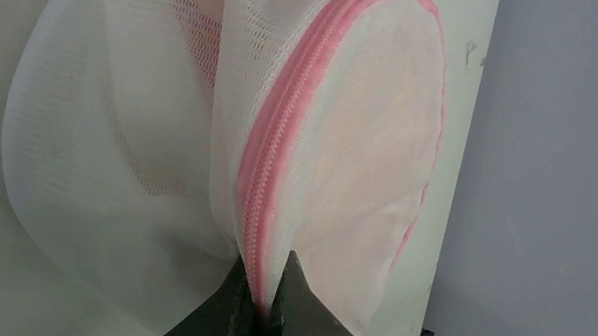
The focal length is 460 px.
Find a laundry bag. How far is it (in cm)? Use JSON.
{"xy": [145, 141], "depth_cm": 15.1}
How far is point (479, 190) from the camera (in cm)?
75.6
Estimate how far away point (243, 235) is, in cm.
10.2
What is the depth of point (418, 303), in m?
0.694
